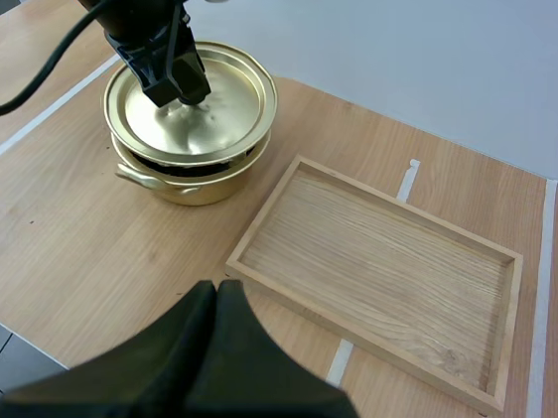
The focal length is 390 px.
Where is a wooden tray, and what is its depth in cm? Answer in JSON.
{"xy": [379, 248], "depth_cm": 40.1}
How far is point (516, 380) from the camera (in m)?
0.341
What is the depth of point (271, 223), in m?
0.409
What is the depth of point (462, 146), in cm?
50.4
